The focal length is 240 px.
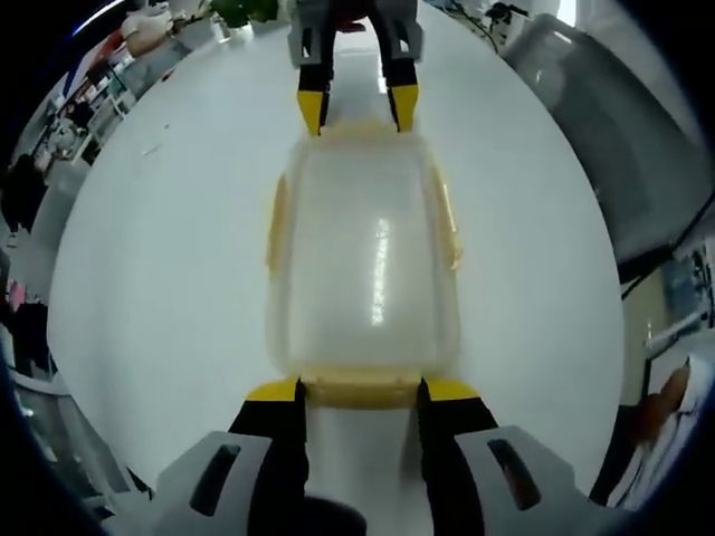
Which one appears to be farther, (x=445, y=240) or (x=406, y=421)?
(x=445, y=240)

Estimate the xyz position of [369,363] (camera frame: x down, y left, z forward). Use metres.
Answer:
(0.055, -0.003, 0.130)

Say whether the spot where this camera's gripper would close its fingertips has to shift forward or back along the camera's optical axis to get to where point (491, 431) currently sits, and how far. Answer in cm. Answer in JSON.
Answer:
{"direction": "back", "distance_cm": 6.9}

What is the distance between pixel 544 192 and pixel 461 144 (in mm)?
88

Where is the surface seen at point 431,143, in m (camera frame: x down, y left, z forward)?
(-0.108, -0.059, 0.177)

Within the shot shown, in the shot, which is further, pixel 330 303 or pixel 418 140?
pixel 418 140

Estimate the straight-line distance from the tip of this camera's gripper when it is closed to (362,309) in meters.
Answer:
0.031

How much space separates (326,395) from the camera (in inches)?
4.49

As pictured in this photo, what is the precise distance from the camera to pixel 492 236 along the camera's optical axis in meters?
0.149

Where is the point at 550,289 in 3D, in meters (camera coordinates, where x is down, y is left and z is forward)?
(0.015, -0.138, 0.135)

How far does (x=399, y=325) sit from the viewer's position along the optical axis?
0.136 m

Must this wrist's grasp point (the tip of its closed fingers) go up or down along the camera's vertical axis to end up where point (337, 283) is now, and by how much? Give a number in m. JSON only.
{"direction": "up", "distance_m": 0.042}

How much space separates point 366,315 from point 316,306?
0.103ft

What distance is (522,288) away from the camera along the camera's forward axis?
13.7 centimetres

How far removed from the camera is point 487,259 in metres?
0.145

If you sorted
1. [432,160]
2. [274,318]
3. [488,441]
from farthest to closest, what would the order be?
[432,160], [274,318], [488,441]

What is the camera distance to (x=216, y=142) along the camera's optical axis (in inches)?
8.00

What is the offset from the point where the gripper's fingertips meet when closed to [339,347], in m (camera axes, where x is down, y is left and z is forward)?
(-0.004, 0.012, 0.010)

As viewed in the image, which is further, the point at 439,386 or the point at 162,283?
the point at 162,283

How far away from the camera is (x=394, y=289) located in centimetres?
14.3

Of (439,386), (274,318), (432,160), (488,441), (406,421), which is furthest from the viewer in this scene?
(432,160)

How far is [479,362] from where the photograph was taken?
126mm

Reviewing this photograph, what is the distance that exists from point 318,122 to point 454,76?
0.214 meters

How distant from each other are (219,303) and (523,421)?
0.231 metres

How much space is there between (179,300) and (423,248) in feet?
0.636

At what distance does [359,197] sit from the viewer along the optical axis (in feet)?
0.536

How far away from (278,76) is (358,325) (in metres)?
0.351
